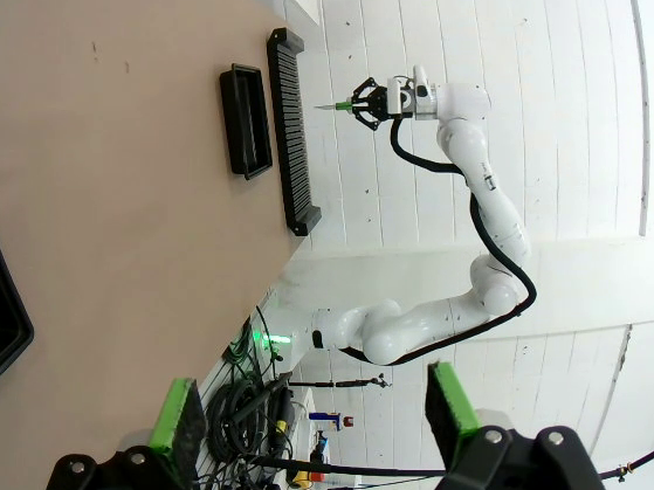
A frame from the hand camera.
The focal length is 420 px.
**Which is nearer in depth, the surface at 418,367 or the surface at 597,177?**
Pretty sure it's the surface at 597,177.

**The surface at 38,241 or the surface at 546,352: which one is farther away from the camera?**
the surface at 546,352

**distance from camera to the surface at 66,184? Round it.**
About 0.3 m from the camera.

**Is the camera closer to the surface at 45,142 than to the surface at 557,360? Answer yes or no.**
Yes

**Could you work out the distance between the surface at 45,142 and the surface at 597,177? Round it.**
Estimated: 2.3 m.

